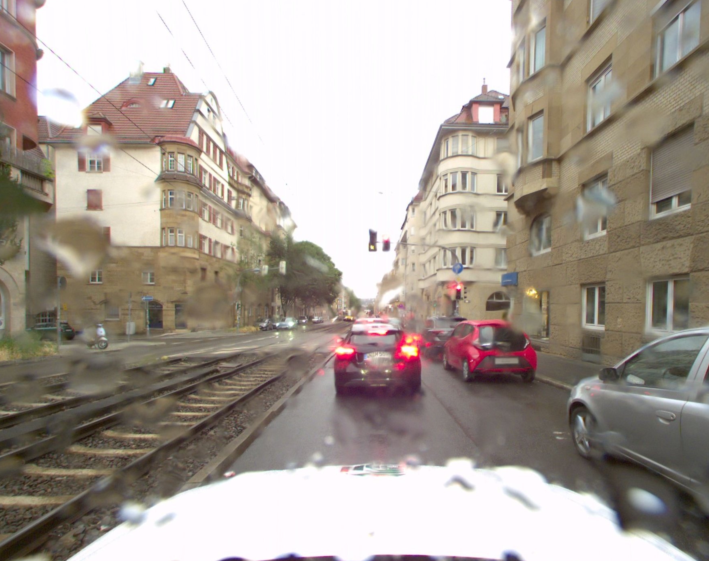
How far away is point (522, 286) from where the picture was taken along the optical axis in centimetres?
1722

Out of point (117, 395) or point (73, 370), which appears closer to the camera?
point (117, 395)

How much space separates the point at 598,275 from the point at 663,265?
2.58 meters

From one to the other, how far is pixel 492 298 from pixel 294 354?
27.4 m

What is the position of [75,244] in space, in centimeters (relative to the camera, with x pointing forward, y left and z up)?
(3580, 2453, 295)

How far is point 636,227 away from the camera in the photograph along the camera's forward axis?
9.87m

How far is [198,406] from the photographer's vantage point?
7.41 meters

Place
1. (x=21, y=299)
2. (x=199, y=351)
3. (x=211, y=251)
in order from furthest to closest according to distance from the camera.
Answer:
(x=211, y=251) > (x=21, y=299) > (x=199, y=351)

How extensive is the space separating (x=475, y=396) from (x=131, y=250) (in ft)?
116

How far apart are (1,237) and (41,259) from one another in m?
30.4

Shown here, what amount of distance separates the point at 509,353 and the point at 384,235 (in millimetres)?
14102

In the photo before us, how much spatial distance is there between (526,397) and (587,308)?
5.55 meters

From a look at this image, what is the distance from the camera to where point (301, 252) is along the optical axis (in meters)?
58.1

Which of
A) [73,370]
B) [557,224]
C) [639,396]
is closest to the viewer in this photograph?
[639,396]

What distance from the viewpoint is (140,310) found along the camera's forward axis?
115 ft

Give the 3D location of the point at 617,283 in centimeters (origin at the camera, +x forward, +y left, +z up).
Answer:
(1049, -720, -9)

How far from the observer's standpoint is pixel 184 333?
35001 mm

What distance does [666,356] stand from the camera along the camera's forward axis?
306 centimetres

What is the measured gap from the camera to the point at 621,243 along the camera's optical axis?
1041 cm

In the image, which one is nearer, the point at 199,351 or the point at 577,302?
the point at 577,302

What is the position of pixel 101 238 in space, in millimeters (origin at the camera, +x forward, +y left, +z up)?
(35764, 22275, 3519)

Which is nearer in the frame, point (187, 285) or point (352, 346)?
point (352, 346)

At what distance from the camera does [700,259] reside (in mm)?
7831
